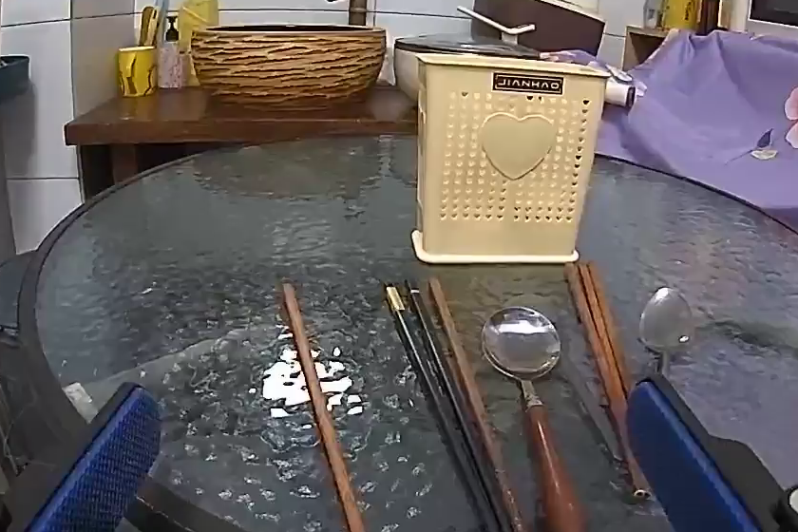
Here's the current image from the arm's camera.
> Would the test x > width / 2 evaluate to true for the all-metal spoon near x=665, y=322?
Yes
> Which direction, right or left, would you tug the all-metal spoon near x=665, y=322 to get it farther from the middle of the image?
Right
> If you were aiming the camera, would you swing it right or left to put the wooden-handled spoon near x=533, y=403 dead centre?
Right
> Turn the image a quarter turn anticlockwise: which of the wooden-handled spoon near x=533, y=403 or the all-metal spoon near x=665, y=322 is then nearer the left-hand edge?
The all-metal spoon
